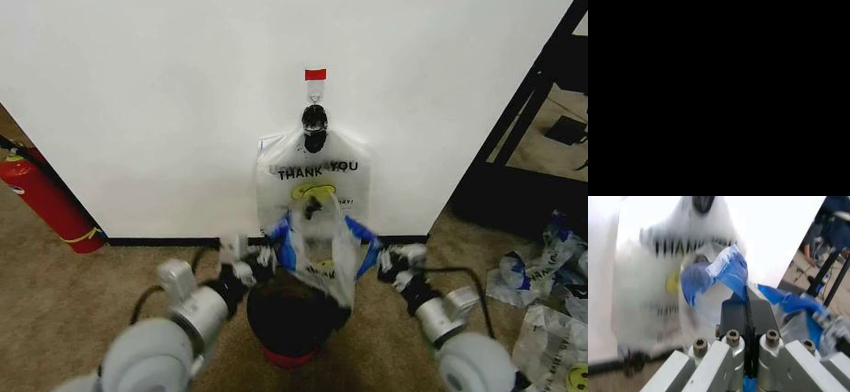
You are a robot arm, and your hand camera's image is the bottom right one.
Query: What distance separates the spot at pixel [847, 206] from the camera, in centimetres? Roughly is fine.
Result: It's 98 centimetres away.
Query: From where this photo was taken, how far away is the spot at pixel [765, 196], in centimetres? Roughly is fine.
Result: It's 49 centimetres away.
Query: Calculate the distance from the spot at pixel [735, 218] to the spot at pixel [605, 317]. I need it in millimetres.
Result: Somewhere around 429 millimetres.
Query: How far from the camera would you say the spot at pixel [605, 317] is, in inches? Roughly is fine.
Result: About 19 inches.
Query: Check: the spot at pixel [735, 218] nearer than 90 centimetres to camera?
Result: Yes.
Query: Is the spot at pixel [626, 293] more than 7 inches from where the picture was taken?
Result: Yes.
